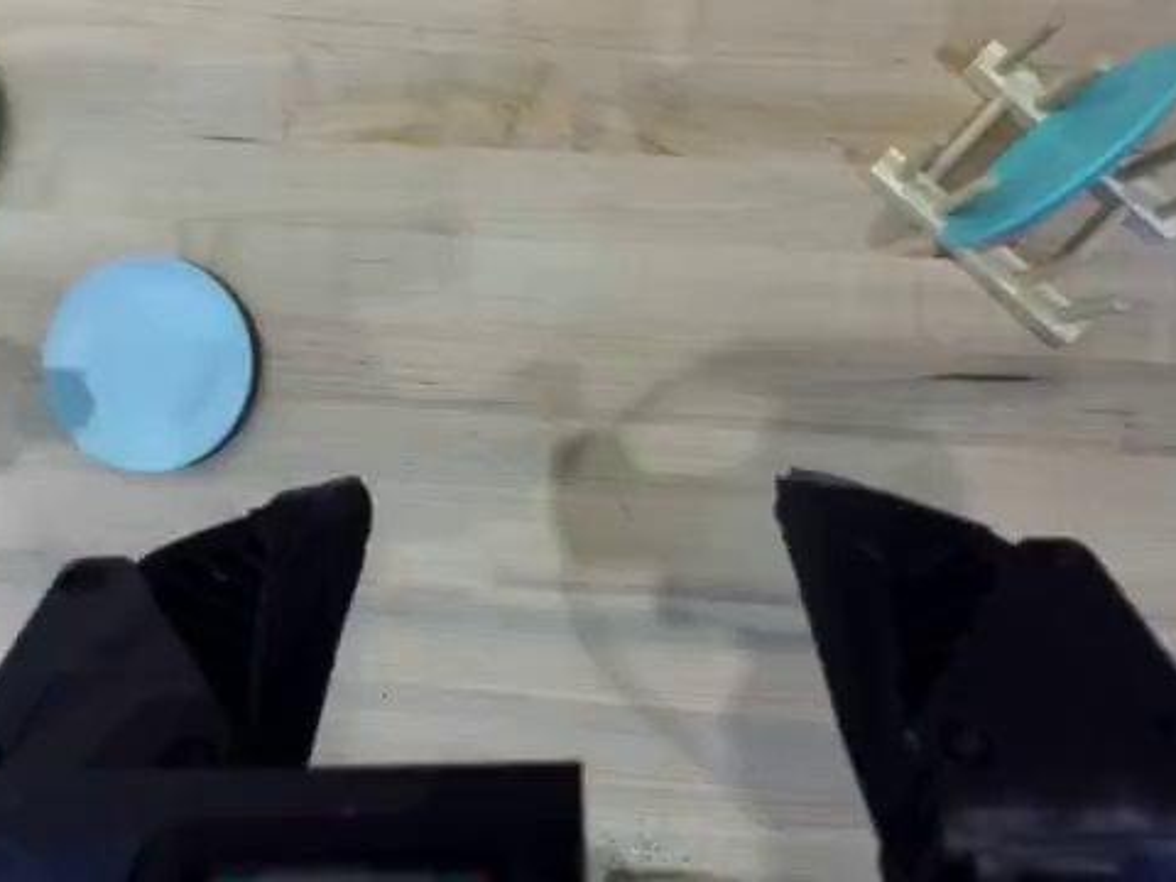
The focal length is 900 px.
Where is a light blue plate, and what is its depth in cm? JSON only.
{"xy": [148, 361], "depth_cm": 47.5}
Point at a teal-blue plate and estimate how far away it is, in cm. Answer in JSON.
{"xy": [1069, 143], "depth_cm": 36.8}
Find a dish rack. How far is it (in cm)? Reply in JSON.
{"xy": [1027, 292], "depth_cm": 43.0}
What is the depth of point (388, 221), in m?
0.467
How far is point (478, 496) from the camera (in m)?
0.466
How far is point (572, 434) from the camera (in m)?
0.461
